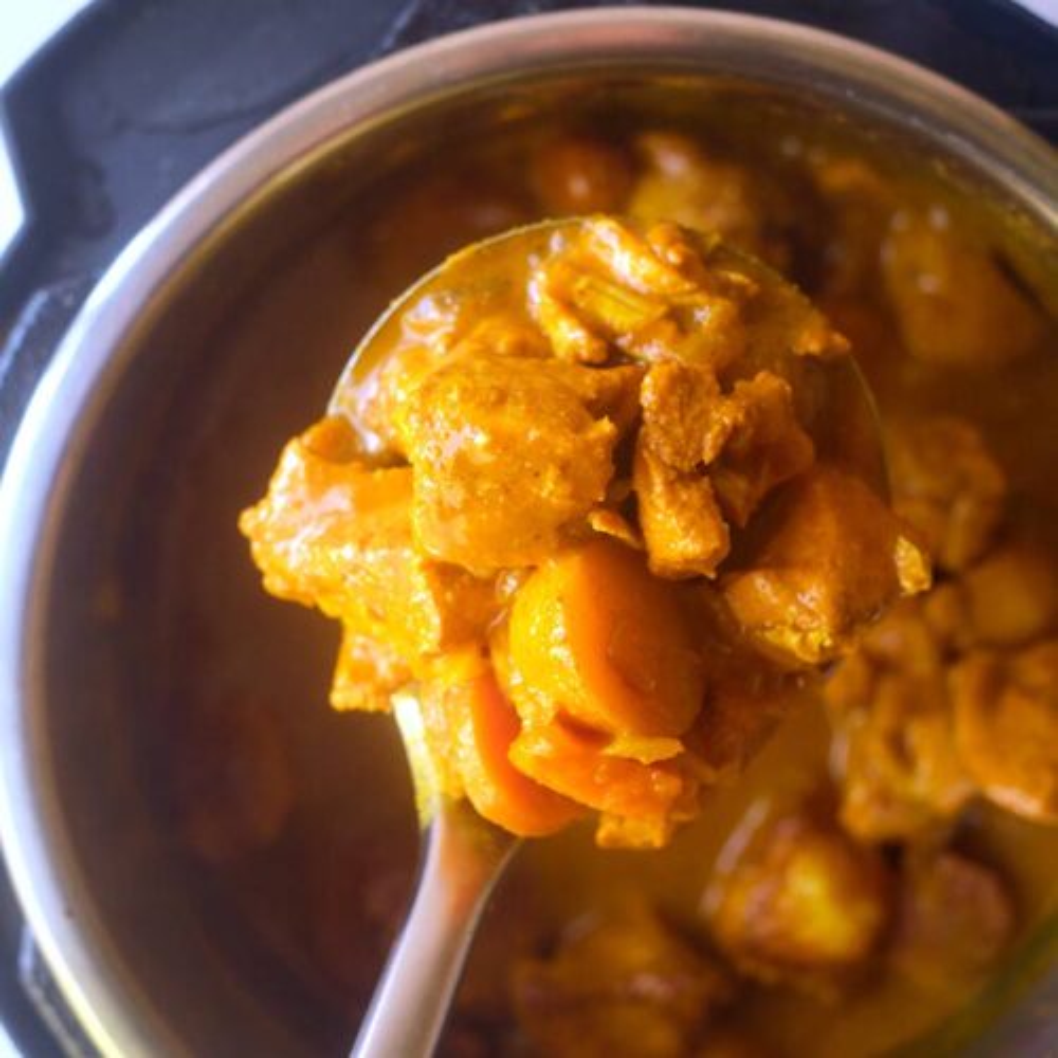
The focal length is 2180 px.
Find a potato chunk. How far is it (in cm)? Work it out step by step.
Position in the image: (502, 462)
Edges: (498, 356), (506, 566)
Size in pixels = sqrt((506 - 498)**2 + (566 - 356)**2) = 210 px
Actual size ~ 3.2 cm
Distance from the camera = focal length * actual size / size in pixels = 2180 * 3.2 / 210 = 33.2 cm
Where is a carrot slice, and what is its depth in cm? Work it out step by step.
Position in the image: (604, 644)
Edges: (530, 578), (692, 720)
Size in pixels = sqrt((692 - 530)**2 + (720 - 578)**2) = 215 px
Actual size ~ 3.3 cm
Distance from the camera = focal length * actual size / size in pixels = 2180 * 3.3 / 215 = 33.5 cm
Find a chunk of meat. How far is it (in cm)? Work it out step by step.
Position in the image: (358, 549)
Edges: (276, 470), (464, 640)
Size in pixels = sqrt((464 - 276)**2 + (640 - 470)**2) = 253 px
Actual size ~ 4.1 cm
Distance from the camera = focal length * actual size / size in pixels = 2180 * 4.1 / 253 = 35.3 cm
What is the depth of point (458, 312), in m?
0.370
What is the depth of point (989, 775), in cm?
43.2
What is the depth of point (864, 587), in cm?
34.7
